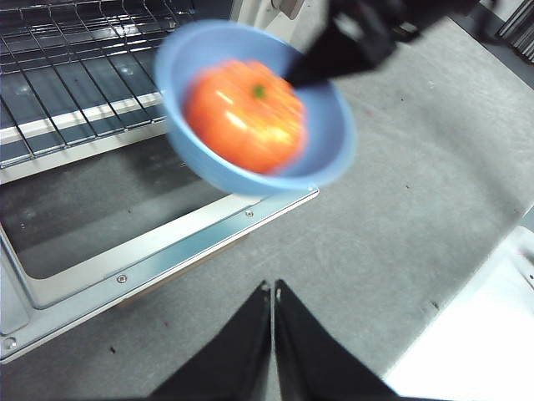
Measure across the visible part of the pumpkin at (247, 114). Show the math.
Actual size: about 8.9 cm
Endpoints: (198, 77), (299, 154)
Size in the image = sqrt((299 - 198)^2 + (154 - 77)^2) = 127 px
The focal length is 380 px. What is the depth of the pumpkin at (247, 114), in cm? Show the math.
Distance from the camera = focal length * actual size / size in the image = 380 * 8.9 / 127 = 26.6 cm
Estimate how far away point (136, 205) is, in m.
0.363
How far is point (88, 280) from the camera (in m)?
0.275
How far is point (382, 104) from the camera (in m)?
0.595
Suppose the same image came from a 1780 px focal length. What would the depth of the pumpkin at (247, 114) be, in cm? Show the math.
Distance from the camera = focal length * actual size / size in the image = 1780 * 8.9 / 127 = 124.7 cm
